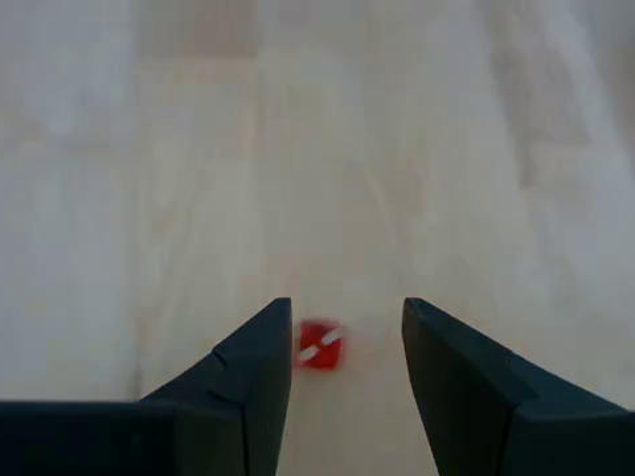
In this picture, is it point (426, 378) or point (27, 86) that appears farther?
point (27, 86)

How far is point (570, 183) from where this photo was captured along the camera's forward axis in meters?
0.182

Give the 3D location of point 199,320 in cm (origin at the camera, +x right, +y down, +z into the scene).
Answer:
(-4.1, 2.9, 14.6)

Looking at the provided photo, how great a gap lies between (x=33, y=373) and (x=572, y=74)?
249mm

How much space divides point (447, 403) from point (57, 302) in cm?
13.3

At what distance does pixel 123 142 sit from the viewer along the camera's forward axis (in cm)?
16.3

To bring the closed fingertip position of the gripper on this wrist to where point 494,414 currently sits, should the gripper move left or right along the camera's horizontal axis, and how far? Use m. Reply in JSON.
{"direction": "right", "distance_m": 0.020}

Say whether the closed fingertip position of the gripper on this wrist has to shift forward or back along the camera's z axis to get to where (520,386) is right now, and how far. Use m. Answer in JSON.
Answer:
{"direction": "back", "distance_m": 0.045}

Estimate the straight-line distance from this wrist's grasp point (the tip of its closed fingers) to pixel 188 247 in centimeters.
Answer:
7.1

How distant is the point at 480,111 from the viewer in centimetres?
18.4

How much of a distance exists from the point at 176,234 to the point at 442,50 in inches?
5.50

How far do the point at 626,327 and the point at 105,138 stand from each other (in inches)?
8.44

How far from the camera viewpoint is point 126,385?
14.0 cm

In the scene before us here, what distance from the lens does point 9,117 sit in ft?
0.539

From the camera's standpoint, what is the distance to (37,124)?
16.5 centimetres

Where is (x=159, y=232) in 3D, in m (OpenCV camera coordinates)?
(-0.058, -0.002, 0.154)

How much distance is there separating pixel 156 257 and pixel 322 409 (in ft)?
0.257

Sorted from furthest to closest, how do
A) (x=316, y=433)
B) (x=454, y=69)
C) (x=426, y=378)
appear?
(x=454, y=69)
(x=316, y=433)
(x=426, y=378)

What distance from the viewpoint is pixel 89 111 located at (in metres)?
0.167

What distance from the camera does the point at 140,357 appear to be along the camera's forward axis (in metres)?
0.143

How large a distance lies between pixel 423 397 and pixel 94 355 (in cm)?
11.1

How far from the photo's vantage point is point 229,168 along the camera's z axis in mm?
162

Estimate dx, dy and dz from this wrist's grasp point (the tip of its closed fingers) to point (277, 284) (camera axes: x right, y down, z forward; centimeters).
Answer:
(-2.1, -0.3, 4.1)

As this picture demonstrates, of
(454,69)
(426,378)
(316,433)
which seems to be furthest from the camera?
(454,69)

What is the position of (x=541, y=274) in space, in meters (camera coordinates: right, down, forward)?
(0.087, 0.014, 0.168)

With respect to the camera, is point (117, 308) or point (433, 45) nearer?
point (117, 308)

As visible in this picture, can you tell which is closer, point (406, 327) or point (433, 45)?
point (406, 327)
